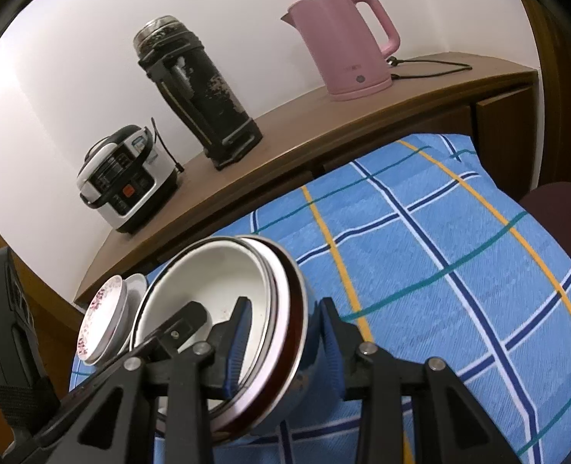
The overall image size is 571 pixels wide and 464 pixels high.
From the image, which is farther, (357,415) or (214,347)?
(357,415)

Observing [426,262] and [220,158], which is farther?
[220,158]

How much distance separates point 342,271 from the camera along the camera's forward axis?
198 mm

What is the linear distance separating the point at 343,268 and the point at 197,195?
0.289 metres

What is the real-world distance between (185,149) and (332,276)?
656 mm

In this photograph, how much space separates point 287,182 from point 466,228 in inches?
10.03

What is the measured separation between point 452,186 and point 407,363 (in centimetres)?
20.7

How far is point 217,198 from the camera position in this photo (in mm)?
349

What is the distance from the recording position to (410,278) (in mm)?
162

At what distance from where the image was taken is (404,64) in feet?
1.515

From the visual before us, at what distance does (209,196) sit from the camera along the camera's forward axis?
34.7 centimetres

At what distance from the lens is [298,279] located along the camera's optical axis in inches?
4.04

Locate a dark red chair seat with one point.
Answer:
[558, 209]

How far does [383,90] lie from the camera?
358mm

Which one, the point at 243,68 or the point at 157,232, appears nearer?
the point at 157,232

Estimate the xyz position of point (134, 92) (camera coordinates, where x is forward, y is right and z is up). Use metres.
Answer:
(0.513, -0.456, 0.434)

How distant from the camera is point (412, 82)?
13.35 inches

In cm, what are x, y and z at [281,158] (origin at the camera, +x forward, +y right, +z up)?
(32.6, -0.6, 10.6)
